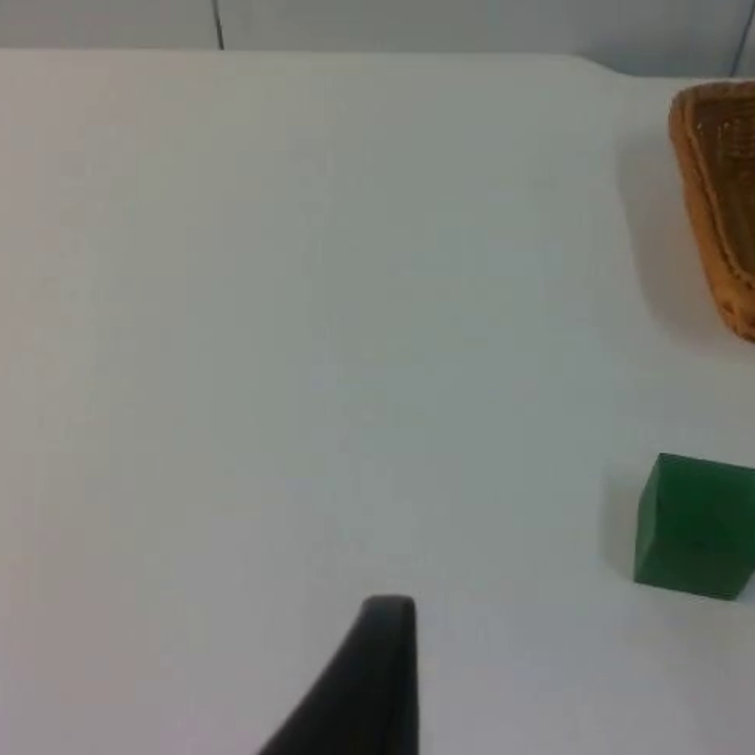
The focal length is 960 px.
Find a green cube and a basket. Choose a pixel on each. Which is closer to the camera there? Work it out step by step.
Green cube: at (699, 524), depth ≈ 44.8 cm
Basket: at (752, 299), depth ≈ 51.5 cm
Comparison: 44.8 < 51.5
Answer: green cube
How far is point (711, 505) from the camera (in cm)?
45.4
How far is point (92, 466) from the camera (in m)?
0.50
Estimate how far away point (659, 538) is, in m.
0.44
